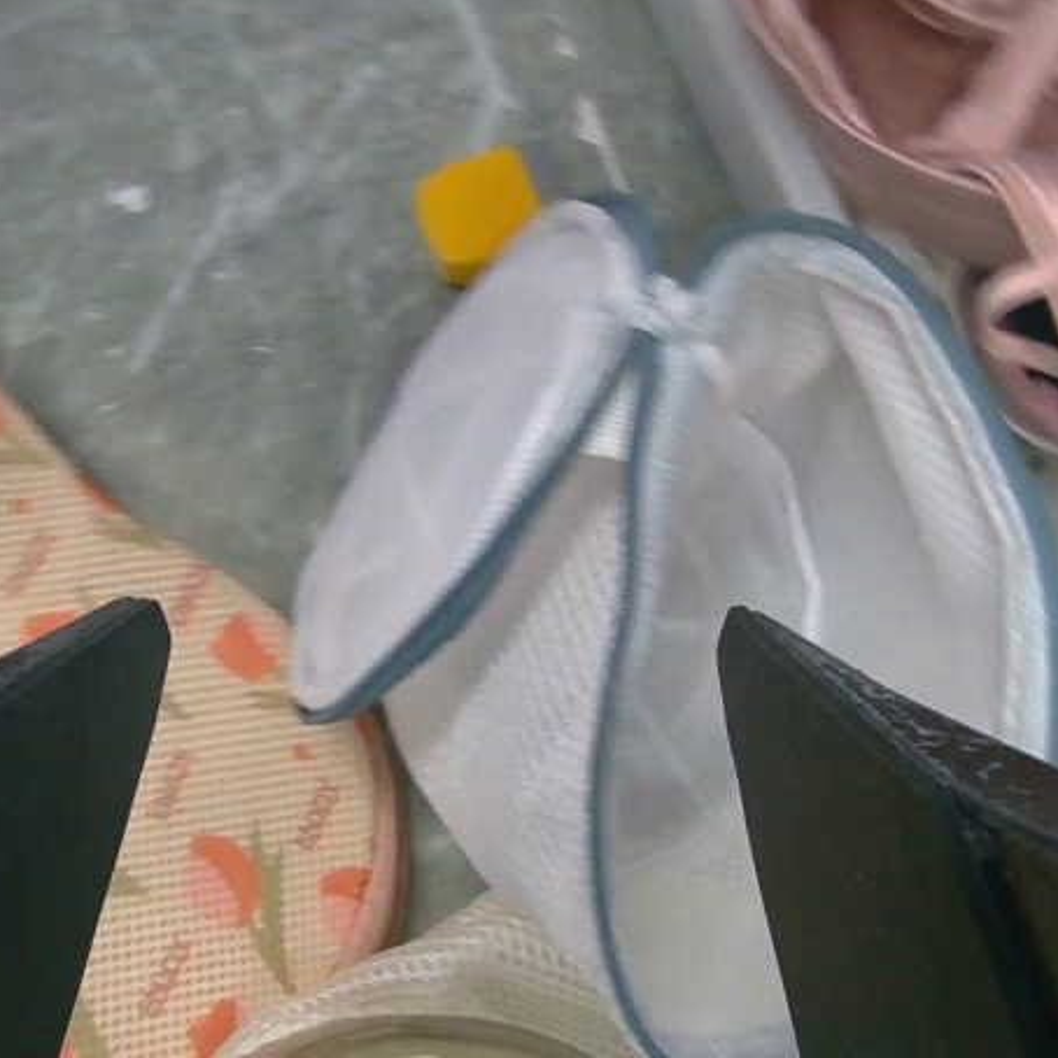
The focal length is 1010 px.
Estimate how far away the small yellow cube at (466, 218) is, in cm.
37.0
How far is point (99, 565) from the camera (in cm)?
30.5
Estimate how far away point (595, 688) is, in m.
0.193
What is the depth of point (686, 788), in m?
0.330
